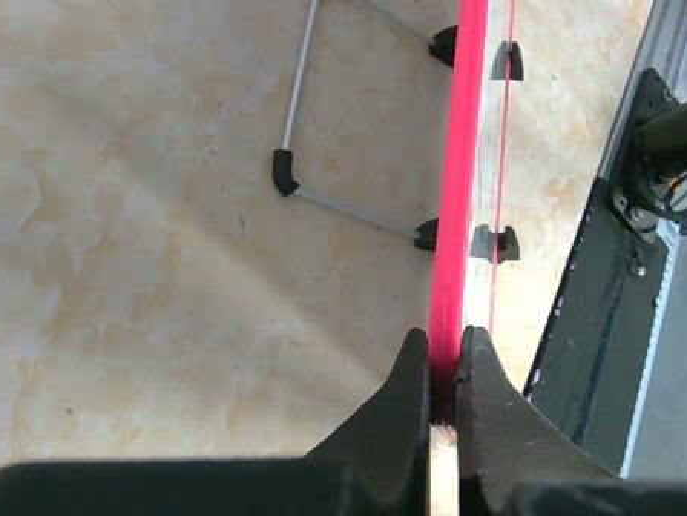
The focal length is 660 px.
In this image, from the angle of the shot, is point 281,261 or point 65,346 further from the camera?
point 281,261

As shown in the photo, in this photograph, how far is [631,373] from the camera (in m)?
0.533

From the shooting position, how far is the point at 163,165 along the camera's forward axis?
0.346 meters

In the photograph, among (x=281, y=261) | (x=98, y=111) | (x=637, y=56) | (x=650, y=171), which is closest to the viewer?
(x=98, y=111)

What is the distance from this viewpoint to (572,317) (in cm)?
50.7

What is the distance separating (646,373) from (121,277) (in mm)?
437

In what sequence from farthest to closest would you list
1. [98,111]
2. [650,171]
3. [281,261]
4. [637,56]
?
[637,56], [650,171], [281,261], [98,111]

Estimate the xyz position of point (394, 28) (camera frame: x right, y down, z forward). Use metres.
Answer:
(0.037, -0.158, 0.457)

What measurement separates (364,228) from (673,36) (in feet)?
1.774

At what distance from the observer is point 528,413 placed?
9.2cm

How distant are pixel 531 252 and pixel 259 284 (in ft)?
0.760

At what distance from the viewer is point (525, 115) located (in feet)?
1.724

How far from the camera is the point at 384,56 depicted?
1.468 feet

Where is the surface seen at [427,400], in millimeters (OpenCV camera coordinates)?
(13, 21, 98)

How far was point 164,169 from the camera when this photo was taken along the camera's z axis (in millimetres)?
346

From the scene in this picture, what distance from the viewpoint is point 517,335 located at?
18.45 inches

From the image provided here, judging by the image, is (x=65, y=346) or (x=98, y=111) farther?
(x=98, y=111)

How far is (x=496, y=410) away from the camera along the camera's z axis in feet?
0.304

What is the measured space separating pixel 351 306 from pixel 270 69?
5.68 inches

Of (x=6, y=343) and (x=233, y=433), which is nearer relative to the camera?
(x=6, y=343)

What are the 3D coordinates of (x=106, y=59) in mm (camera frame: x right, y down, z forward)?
(-112, -96, 341)

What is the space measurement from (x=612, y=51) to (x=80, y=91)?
51.3 cm

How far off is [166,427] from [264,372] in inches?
2.19
